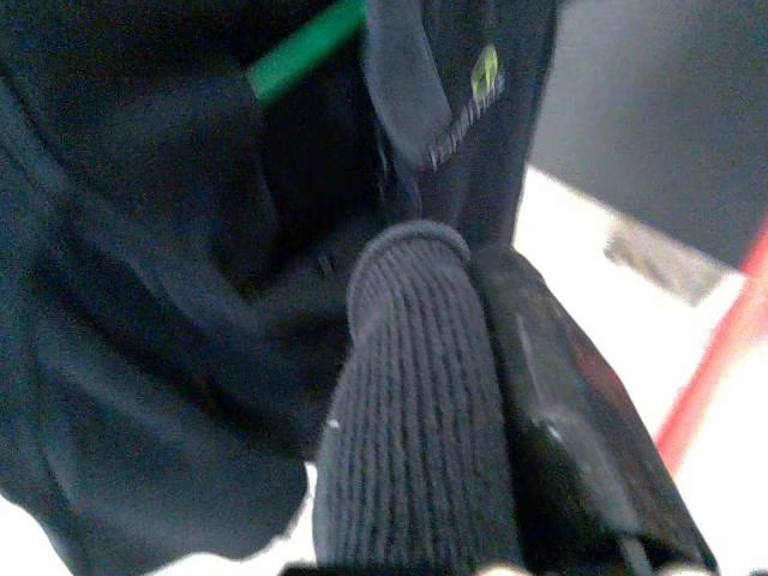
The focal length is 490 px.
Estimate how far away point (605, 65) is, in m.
0.50
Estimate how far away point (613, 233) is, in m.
0.84
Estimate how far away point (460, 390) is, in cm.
5.6
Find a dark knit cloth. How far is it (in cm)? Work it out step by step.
Pixel: (433, 389)
Opposite edges: (330, 411), (498, 390)
Span in pixels = √((498 - 330)² + (411 - 390)²) = 169 px
Physical span ≈ 2.1 cm
Distance = focal length · physical span / span in pixels = 490 · 2.1 / 169 = 6.1 cm
